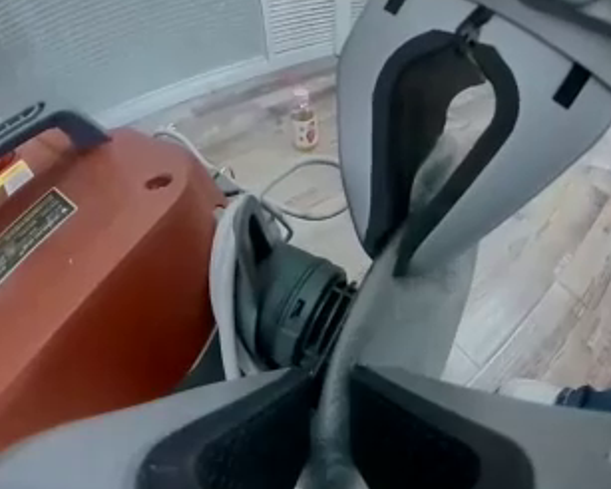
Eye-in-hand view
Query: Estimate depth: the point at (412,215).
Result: 12.5 cm
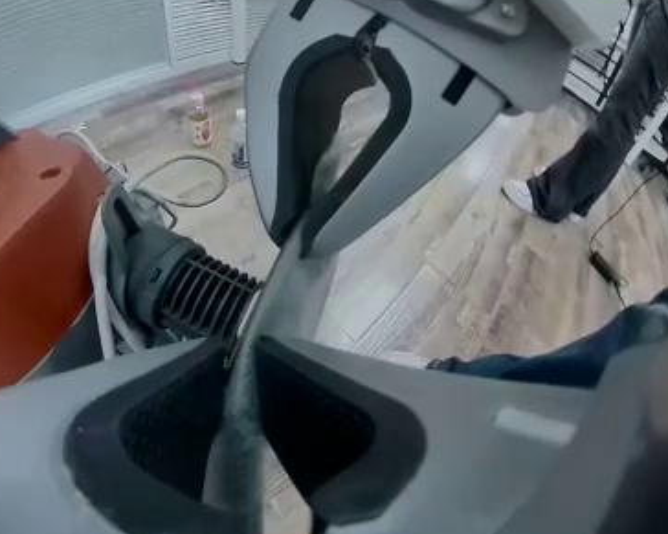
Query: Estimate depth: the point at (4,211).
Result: 6.6 cm
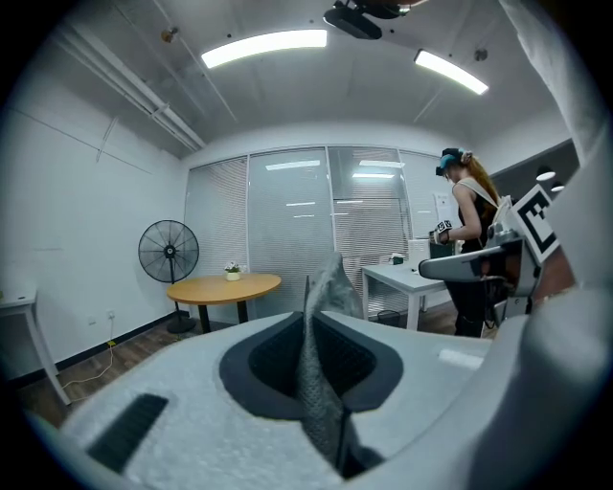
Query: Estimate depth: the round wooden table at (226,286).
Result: 103.0 cm
